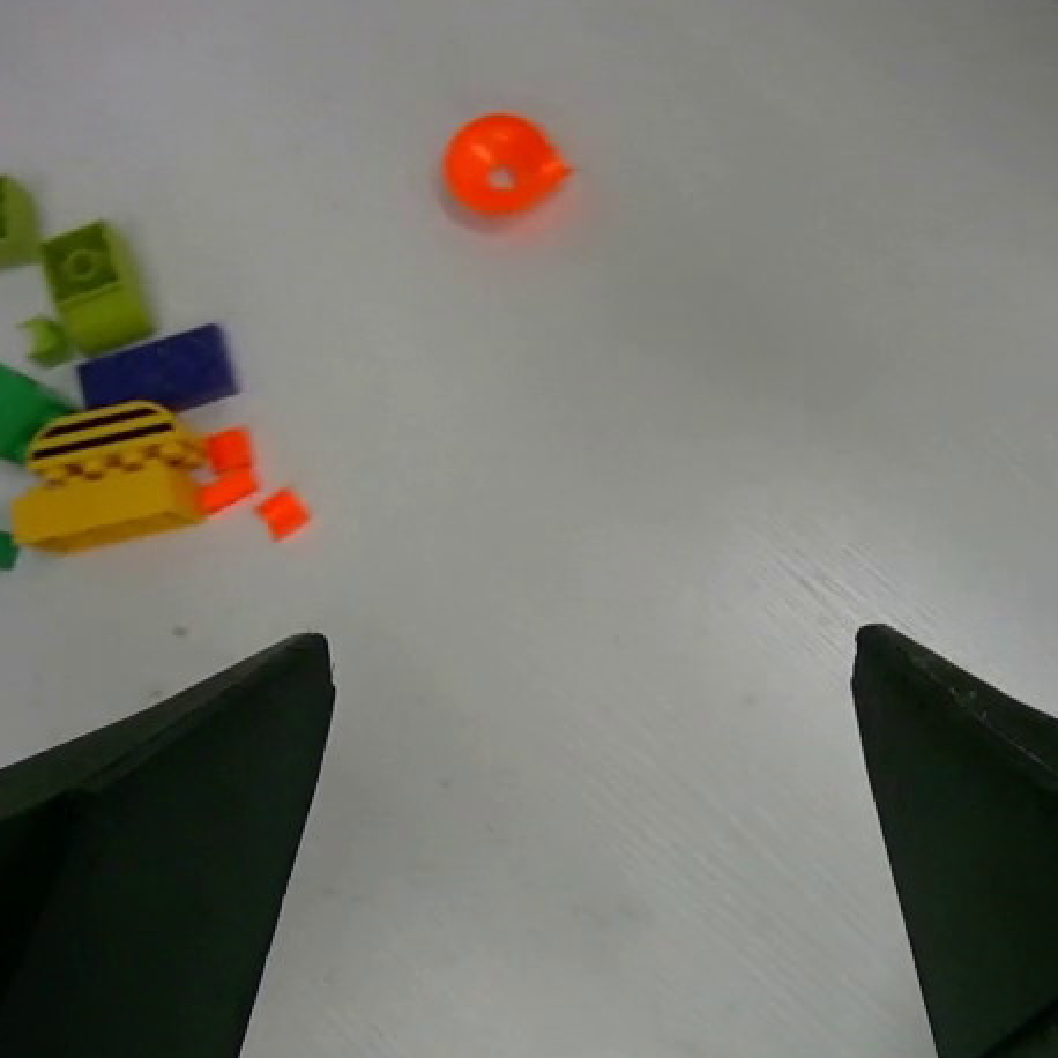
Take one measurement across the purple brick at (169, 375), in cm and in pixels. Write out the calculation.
Real size: about 6.4 cm
Edges: (84, 400), (228, 358)
Size in the image = sqrt((228 - 84)^2 + (400 - 358)^2) = 150 px
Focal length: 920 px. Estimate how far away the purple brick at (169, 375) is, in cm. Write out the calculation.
Distance from the camera = focal length * real size / size in the image = 920 * 6.4 / 150 = 39.3 cm
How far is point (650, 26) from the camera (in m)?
0.43
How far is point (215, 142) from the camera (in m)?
0.42
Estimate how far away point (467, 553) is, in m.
0.39
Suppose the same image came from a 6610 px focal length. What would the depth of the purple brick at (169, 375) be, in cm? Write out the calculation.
Distance from the camera = focal length * real size / size in the image = 6610 * 6.4 / 150 = 282.0 cm
